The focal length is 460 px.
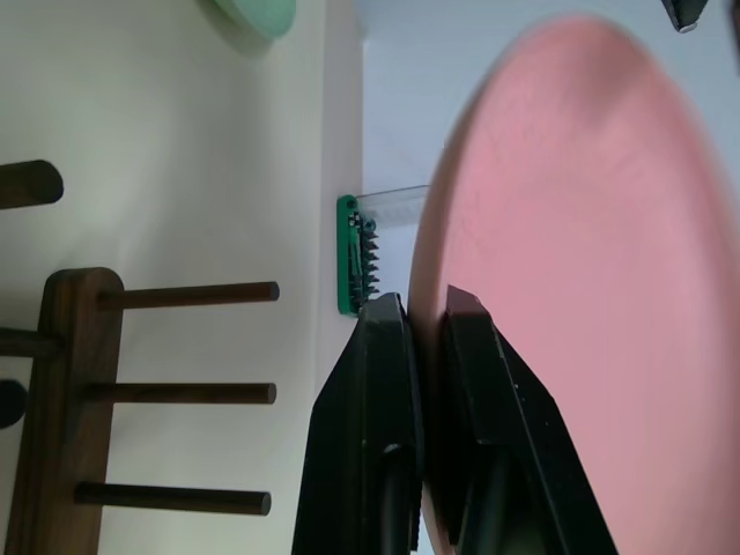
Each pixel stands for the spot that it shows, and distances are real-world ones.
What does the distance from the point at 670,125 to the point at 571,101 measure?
5.9 centimetres

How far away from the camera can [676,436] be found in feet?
0.594

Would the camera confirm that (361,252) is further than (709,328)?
Yes

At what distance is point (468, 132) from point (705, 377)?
178 millimetres

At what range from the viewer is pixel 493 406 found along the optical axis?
6.4 cm

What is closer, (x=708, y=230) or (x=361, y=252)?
(x=708, y=230)

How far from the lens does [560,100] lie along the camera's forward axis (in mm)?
145

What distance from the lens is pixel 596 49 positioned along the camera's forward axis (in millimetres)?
143

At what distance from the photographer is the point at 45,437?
171mm

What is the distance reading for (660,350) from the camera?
0.623 ft

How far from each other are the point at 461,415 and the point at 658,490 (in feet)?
0.489

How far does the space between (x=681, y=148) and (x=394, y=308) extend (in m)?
0.170

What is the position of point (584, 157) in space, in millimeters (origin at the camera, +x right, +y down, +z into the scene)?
(78, -43, 163)

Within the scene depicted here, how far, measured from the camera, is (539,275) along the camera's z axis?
0.481 feet

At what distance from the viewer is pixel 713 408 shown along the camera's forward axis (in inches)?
7.55

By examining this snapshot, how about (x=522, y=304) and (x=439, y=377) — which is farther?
(x=522, y=304)

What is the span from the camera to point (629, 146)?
174mm

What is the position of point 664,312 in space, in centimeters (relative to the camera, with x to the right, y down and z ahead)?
(12.7, 1.5, 19.3)

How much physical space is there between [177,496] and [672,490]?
0.196 m

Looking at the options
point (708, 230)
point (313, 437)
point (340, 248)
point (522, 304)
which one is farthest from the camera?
point (340, 248)

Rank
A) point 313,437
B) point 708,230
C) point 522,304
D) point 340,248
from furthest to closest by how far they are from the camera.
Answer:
point 340,248 → point 708,230 → point 522,304 → point 313,437

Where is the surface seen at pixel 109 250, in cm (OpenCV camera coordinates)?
(-12.0, -1.3, 21.1)

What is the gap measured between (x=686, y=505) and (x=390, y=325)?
16.6 centimetres
